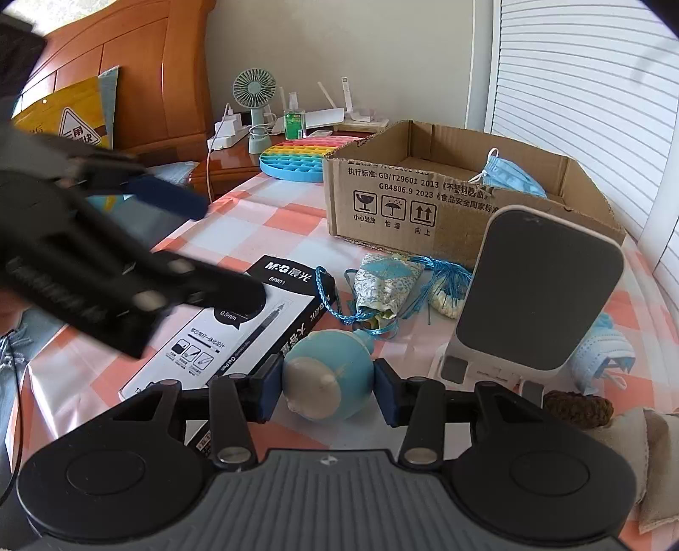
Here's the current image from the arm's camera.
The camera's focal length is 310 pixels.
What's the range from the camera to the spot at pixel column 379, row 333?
19.1 centimeters
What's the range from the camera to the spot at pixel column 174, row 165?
76.4 centimeters
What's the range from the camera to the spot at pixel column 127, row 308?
7.6 centimeters
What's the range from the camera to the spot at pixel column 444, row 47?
71.5 centimeters
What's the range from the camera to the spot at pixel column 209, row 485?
4.5 centimeters
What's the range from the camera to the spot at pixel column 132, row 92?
65.4 centimeters
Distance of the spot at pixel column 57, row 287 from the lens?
6.4 centimeters
